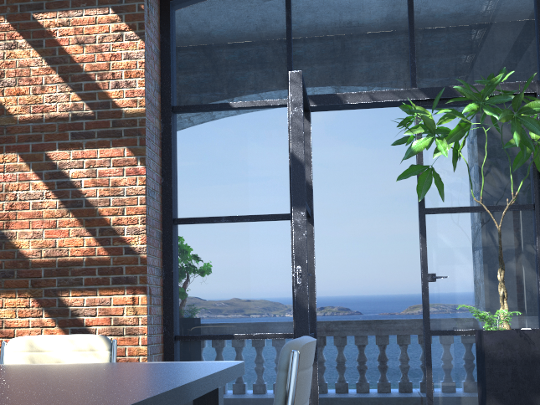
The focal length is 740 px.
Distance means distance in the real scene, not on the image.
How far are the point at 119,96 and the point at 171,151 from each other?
1.82ft

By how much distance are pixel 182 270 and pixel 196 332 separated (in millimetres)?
454

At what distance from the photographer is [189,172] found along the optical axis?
5.38 metres

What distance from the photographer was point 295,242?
437 cm

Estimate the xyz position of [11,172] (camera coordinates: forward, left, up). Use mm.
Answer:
(5034, 1758, 201)

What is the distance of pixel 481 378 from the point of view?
172 inches

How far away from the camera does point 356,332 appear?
8.33 m

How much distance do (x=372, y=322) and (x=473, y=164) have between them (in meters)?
3.54

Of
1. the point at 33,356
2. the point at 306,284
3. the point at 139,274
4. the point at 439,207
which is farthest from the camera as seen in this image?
the point at 439,207

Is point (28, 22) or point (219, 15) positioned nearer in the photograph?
point (28, 22)

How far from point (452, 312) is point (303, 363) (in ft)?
11.1

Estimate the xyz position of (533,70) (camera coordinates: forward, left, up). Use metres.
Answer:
(5.20, -1.81, 0.90)

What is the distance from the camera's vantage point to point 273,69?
5424mm

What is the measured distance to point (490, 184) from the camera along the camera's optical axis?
5111 millimetres

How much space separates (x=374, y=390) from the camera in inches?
335

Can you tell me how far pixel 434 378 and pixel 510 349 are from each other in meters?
0.83

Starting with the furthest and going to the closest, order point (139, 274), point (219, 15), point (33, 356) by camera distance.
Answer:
1. point (219, 15)
2. point (139, 274)
3. point (33, 356)

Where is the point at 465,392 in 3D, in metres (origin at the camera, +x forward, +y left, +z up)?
(4.92, -1.31, -1.27)

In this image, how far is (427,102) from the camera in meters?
5.21

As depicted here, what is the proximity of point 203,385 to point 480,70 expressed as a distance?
3.82 meters

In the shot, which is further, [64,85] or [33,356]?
[64,85]

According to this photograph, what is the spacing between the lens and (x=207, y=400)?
2.76 meters
